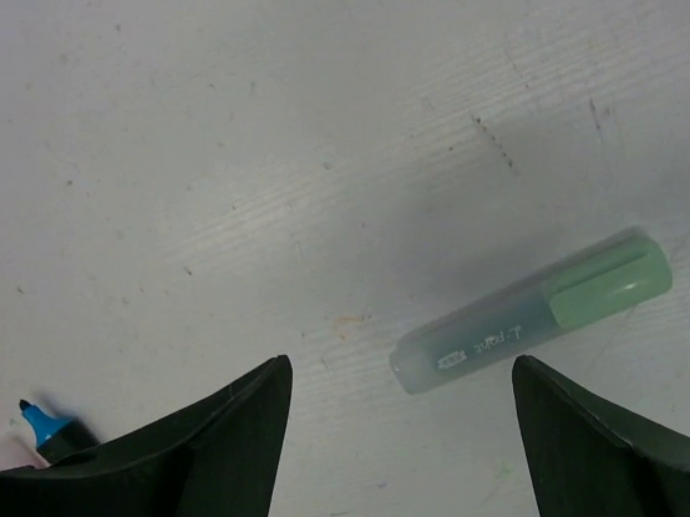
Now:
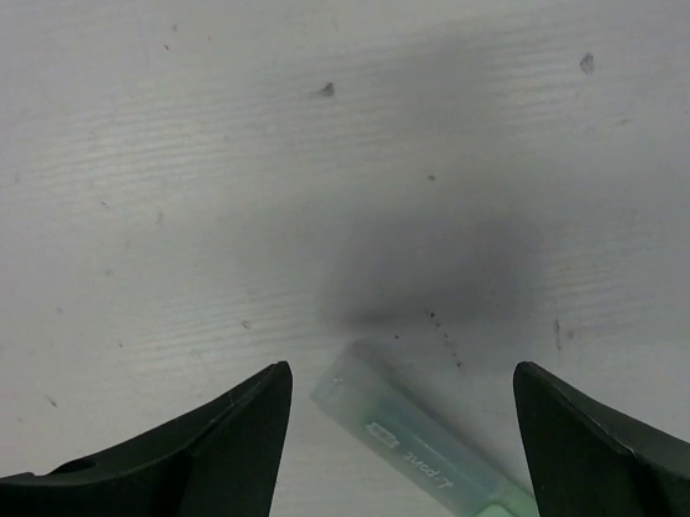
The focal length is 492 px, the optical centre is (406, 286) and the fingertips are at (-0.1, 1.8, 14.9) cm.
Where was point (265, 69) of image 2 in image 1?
out of view
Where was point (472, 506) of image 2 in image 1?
[546, 322]
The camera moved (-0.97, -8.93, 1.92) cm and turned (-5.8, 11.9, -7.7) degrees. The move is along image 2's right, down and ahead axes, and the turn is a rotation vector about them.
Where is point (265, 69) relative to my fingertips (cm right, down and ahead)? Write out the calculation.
In image 1: out of view, so can't triangulate
Estimated depth ≈ 14.5 cm
Right of the camera = (x - centre x) * depth / focal length = (265 - 406) * 14.5 / 492 = -4.2 cm
Down from the camera = (y - centre y) * depth / focal length = (69 - 286) * 14.5 / 492 = -6.4 cm
Offset = (right, down, depth) - fingertips = (-4.2, -6.4, 14.5) - (-0.1, 1.8, 14.9) = (-4.1, -8.2, -0.4) cm
Between the fingers? no
